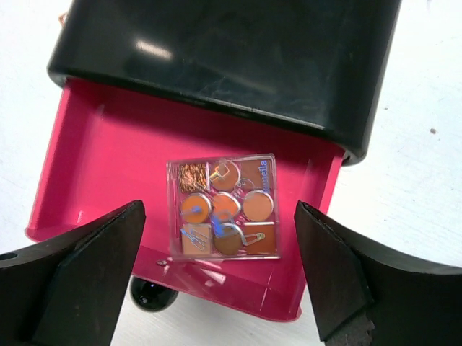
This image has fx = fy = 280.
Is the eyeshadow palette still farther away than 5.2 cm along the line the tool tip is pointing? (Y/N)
N.
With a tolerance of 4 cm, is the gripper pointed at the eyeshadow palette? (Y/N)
Y.
